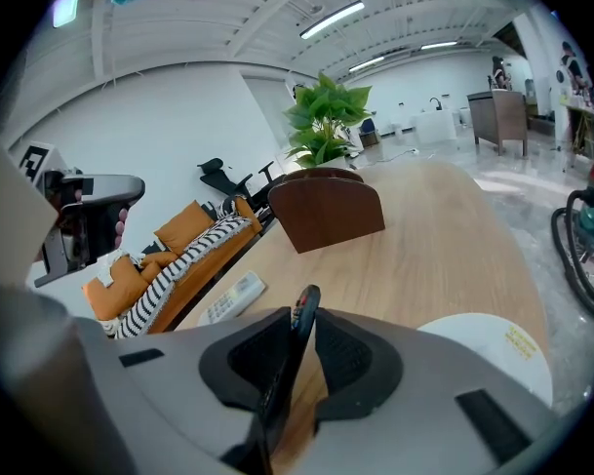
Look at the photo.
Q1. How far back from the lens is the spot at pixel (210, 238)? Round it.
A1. 109 cm.

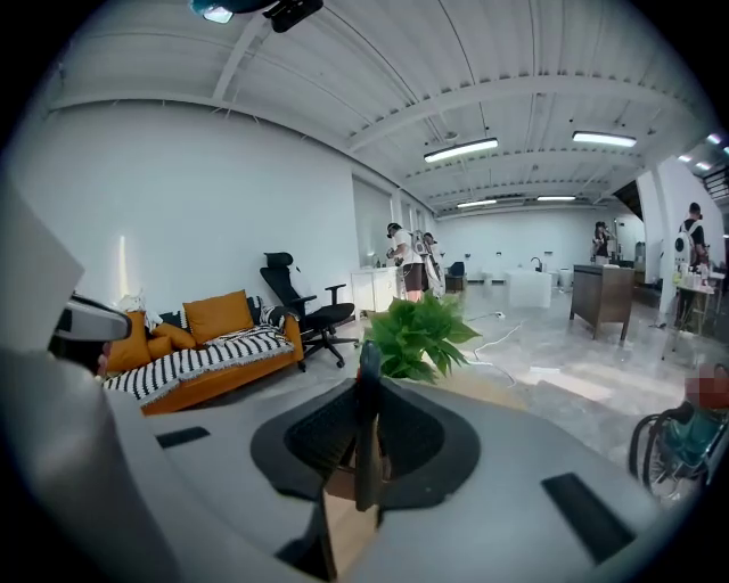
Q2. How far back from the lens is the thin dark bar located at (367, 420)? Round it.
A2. 10 cm.

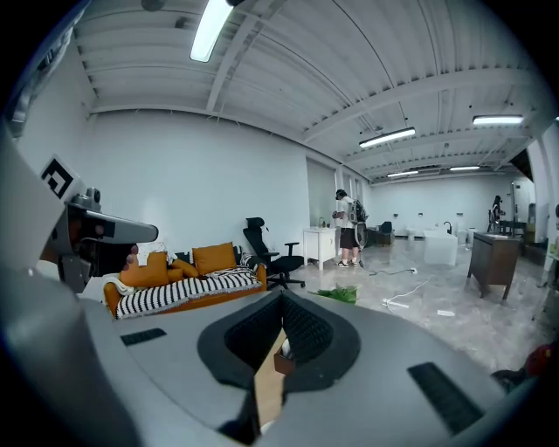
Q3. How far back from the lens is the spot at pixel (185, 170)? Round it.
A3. 148 cm.

